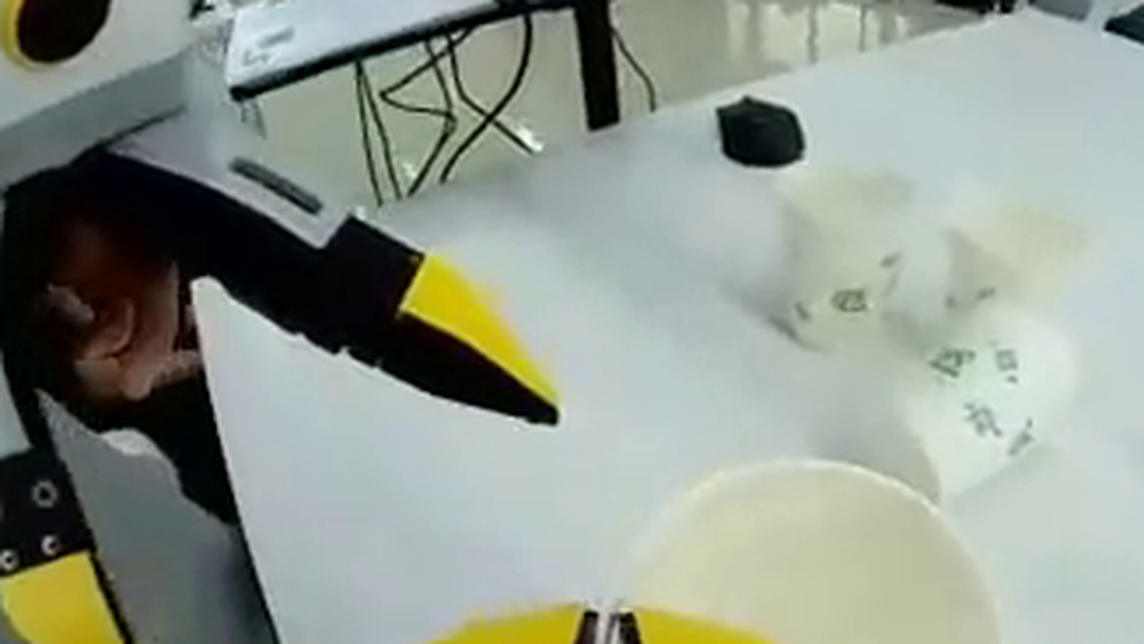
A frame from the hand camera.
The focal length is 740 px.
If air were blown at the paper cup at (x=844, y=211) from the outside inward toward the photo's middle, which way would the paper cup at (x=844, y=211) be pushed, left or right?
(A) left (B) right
A
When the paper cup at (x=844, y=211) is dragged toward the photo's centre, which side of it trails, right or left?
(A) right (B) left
A
